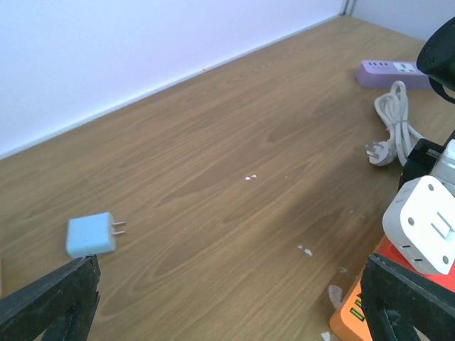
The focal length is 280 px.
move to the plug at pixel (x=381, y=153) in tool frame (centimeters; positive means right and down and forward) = [22.1, 7.2, 29.9]
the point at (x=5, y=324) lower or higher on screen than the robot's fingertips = lower
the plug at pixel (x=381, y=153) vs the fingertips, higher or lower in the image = higher
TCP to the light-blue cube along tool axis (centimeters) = 16.2
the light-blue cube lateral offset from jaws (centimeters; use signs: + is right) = -14.3
